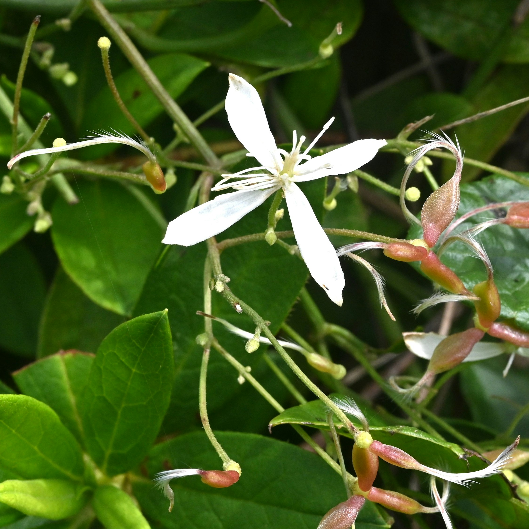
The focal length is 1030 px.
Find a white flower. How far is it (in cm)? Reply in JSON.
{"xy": [270, 183], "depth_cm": 12.3}
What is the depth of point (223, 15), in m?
0.169
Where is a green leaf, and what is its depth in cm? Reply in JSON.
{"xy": [251, 500], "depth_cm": 13.4}
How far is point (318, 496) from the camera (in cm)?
12.9
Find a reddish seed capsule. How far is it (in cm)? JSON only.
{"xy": [394, 500], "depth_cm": 12.2}
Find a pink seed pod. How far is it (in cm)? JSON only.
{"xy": [517, 336], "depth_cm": 13.4}
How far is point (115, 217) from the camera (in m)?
0.160
